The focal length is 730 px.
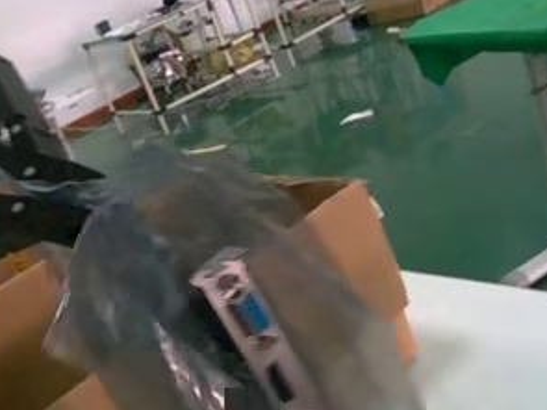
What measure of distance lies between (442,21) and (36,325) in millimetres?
1299

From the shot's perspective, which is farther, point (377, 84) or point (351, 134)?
point (377, 84)

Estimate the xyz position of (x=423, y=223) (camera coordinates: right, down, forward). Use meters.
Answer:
(0.476, 0.056, 2.410)

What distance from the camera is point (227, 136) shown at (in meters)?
4.078

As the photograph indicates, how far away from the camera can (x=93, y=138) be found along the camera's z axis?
509.4 cm

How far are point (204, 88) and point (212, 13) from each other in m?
0.516

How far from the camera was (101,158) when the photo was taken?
4.473m

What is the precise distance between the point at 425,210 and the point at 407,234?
152mm

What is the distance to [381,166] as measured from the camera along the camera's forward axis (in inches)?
117.06

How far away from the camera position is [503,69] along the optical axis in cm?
349.7

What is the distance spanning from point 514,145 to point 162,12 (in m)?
2.740

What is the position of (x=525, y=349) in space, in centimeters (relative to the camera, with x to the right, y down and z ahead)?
(19.6, 11.2, 60.4)

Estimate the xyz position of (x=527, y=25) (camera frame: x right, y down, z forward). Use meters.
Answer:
(0.477, -0.341, 1.403)

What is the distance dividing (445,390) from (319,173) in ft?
8.342

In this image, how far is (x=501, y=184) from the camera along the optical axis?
2458 millimetres

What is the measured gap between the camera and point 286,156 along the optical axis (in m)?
3.447

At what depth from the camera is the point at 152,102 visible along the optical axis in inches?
188.85

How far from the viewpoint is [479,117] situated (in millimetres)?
3054

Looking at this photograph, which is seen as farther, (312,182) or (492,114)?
(492,114)

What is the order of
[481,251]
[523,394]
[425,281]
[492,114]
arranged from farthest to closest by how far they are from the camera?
1. [492,114]
2. [481,251]
3. [425,281]
4. [523,394]

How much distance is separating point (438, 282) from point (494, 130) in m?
2.286

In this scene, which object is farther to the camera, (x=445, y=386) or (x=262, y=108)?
(x=262, y=108)

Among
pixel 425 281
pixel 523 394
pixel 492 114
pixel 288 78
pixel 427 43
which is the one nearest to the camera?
pixel 523 394
